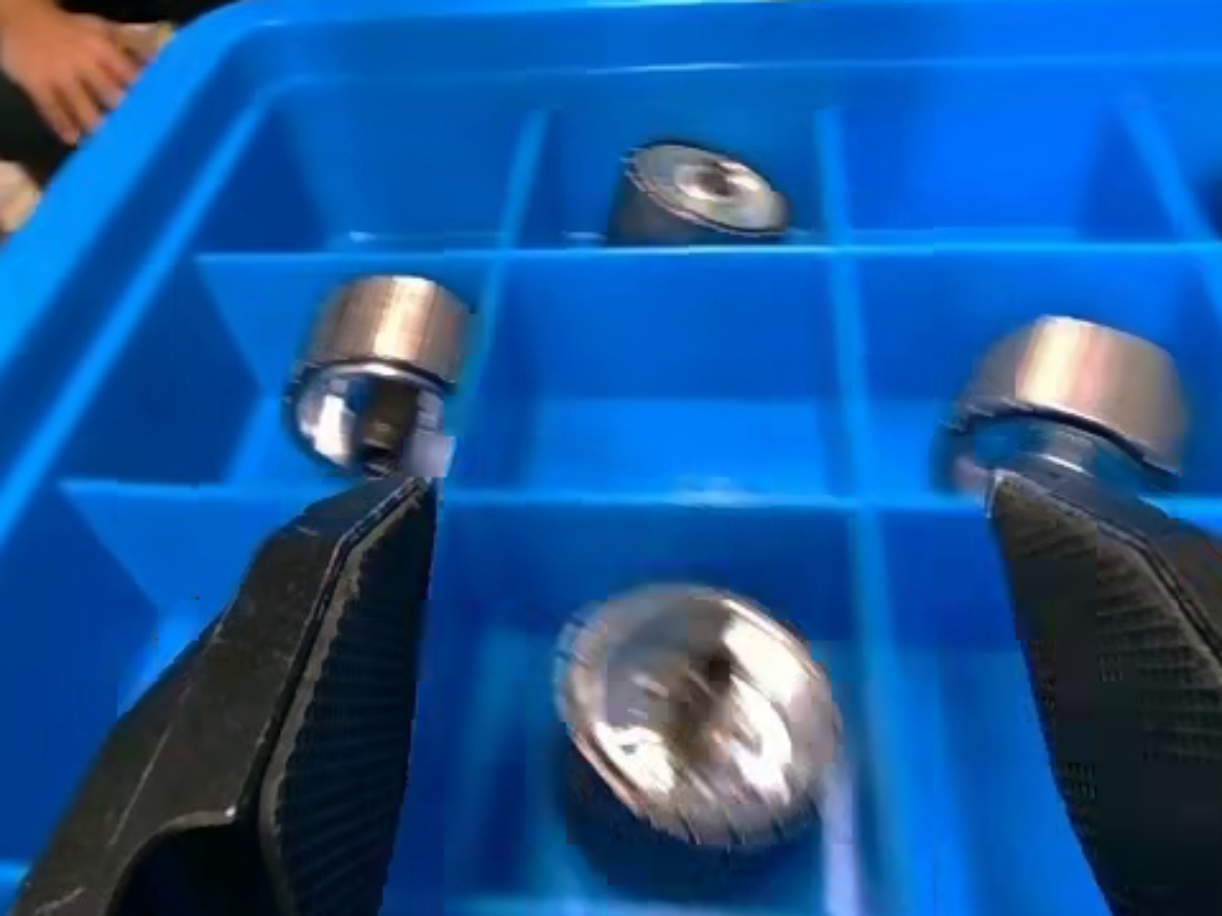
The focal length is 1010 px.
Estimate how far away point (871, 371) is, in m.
0.167
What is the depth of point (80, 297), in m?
0.148
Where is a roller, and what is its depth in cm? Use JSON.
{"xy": [700, 708], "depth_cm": 12.2}
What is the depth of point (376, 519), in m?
0.087
